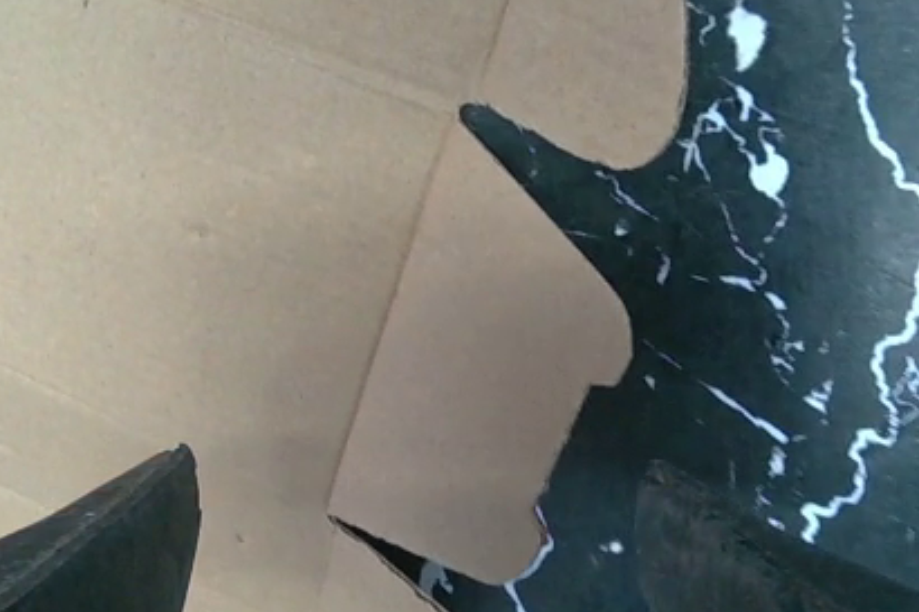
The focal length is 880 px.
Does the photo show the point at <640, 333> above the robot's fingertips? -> yes
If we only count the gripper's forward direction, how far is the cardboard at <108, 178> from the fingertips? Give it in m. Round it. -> 0.07m
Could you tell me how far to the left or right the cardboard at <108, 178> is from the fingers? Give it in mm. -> 64mm left
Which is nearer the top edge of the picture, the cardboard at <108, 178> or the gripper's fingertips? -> the cardboard at <108, 178>
